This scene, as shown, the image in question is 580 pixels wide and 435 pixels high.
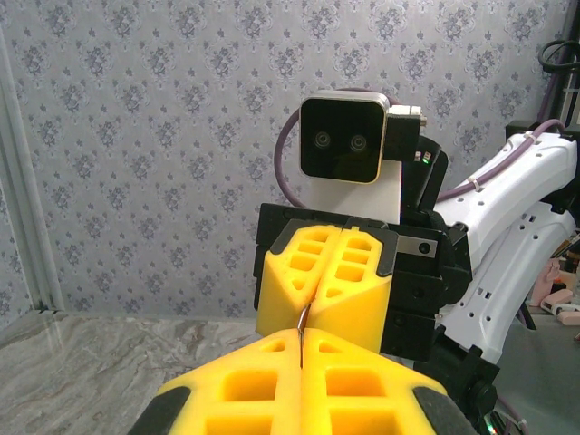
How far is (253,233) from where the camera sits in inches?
29.20

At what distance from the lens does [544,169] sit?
1.177ft

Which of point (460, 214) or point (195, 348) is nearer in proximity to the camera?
point (460, 214)

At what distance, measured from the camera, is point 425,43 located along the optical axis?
24.37 inches

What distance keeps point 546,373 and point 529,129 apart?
42.3cm

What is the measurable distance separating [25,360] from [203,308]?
0.33 m

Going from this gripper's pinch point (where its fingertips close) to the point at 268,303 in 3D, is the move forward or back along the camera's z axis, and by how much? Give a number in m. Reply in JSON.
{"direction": "forward", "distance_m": 0.041}

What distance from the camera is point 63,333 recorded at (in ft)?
2.17

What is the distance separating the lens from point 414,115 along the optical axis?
6.77 inches

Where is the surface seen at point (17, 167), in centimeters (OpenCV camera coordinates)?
(-54.6, -10.0, 69.4)

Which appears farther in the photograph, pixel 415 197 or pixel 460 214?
pixel 460 214

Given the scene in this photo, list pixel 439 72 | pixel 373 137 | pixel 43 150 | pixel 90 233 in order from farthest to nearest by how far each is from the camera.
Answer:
pixel 90 233
pixel 43 150
pixel 439 72
pixel 373 137

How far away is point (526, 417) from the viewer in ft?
1.63

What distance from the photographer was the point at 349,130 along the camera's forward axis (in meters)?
0.17

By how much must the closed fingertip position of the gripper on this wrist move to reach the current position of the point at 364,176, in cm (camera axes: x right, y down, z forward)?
(3.4, -5.6, 8.6)

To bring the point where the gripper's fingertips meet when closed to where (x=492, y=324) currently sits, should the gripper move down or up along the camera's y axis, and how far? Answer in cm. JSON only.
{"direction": "down", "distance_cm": 8.8}

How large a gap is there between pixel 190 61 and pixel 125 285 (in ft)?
1.63

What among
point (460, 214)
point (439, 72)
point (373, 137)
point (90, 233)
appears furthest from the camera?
point (90, 233)

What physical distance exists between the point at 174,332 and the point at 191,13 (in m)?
0.58

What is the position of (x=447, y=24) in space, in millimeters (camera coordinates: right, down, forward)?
(265, -334, 609)

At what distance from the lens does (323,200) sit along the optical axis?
20.2 cm

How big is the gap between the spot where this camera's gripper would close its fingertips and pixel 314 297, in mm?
31

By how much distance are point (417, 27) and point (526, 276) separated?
452mm

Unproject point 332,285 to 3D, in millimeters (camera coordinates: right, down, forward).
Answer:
(13, 24, 126)

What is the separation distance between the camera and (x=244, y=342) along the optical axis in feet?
2.13

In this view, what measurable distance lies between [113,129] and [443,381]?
694 mm

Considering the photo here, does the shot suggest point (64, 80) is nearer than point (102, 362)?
No
